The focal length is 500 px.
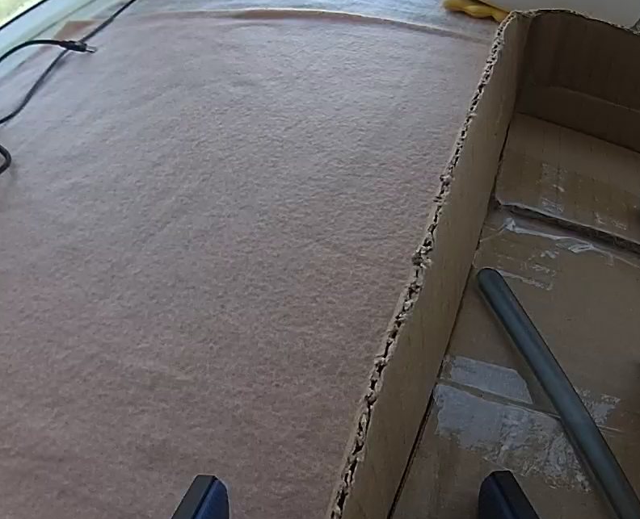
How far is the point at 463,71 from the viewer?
0.277 metres

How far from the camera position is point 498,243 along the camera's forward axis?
176 millimetres

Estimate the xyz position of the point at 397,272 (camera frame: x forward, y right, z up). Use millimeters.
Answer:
(174, 27, -4)

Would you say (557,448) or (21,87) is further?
(21,87)

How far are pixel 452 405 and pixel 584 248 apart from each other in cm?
8.8

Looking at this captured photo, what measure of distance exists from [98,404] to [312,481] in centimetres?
7.6

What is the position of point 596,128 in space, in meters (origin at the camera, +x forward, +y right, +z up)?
(0.220, 0.137, 0.073)

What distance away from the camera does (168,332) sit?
0.164 metres

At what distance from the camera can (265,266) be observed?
0.591 feet

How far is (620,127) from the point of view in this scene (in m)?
0.214

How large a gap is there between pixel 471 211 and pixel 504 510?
89mm

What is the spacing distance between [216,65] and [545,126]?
0.648 ft

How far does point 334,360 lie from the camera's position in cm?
15.2

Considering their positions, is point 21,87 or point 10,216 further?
point 21,87

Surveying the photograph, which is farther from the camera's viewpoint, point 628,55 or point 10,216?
point 10,216

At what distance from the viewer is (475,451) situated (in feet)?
0.408

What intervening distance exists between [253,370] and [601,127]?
205 millimetres

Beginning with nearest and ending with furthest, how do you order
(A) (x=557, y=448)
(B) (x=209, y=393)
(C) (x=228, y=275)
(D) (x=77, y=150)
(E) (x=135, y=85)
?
(A) (x=557, y=448)
(B) (x=209, y=393)
(C) (x=228, y=275)
(D) (x=77, y=150)
(E) (x=135, y=85)

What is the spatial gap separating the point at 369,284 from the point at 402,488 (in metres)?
0.073

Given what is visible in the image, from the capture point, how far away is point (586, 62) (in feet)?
0.668

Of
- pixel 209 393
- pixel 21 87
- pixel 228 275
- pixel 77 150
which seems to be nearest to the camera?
pixel 209 393

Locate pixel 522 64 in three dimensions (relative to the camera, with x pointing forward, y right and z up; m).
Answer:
(0.218, 0.096, 0.100)

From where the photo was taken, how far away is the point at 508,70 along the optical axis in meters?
0.185
